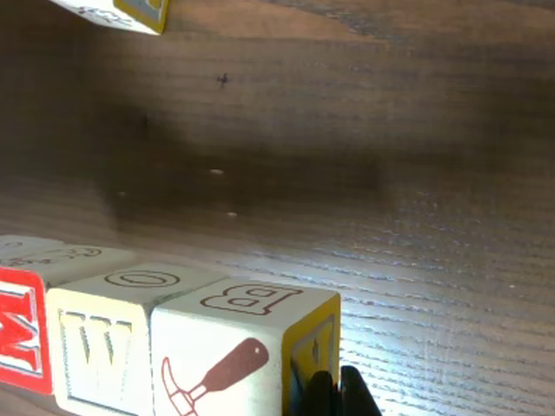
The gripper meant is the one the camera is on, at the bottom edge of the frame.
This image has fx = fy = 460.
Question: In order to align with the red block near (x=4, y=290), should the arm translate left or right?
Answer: left

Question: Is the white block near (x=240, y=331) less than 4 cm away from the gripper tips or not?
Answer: Yes

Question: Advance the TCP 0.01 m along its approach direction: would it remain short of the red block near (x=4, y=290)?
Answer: Yes

